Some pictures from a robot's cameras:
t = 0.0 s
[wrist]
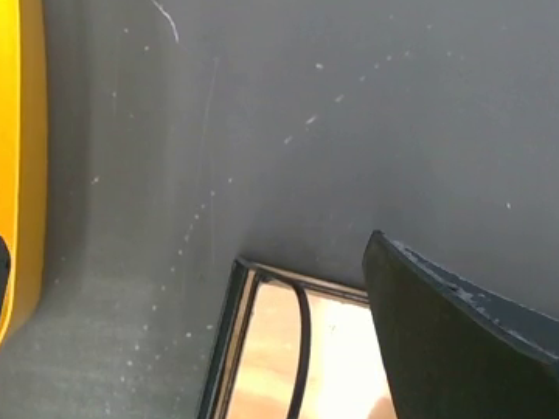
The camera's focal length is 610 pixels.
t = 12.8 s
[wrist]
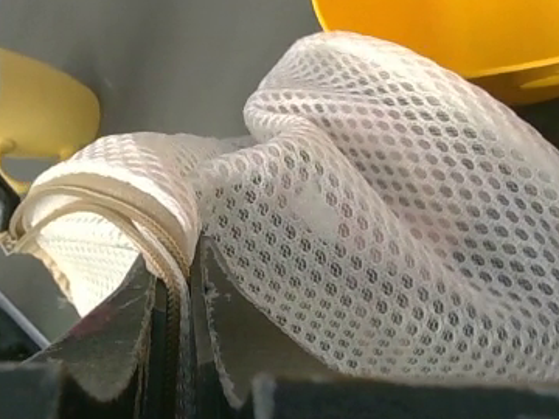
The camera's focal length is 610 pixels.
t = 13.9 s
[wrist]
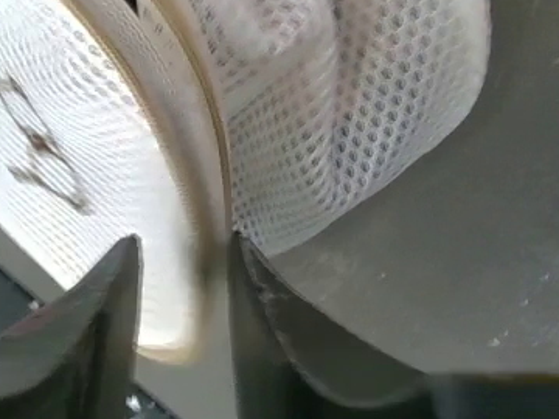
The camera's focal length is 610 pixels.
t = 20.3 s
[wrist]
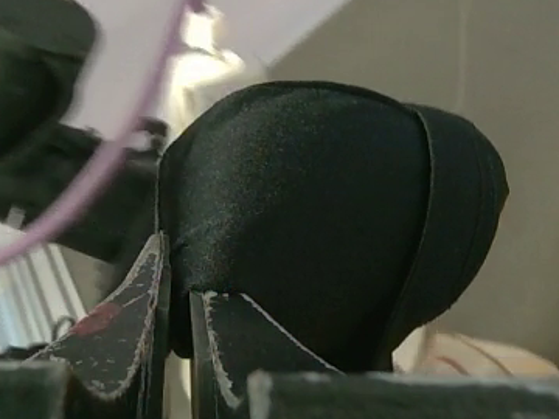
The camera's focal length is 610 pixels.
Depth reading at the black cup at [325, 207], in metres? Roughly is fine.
0.14
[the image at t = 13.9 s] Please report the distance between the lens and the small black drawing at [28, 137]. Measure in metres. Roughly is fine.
0.18
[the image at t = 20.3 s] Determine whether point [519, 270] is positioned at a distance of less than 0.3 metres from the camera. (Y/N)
N
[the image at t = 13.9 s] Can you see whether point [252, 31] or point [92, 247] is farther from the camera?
point [92, 247]
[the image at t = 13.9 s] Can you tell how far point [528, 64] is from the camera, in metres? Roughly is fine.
0.27
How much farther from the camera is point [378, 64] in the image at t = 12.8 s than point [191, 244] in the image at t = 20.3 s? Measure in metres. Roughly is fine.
0.05
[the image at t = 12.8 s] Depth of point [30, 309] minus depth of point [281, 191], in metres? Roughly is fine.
0.37
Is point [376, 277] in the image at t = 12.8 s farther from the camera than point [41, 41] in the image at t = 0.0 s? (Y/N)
N
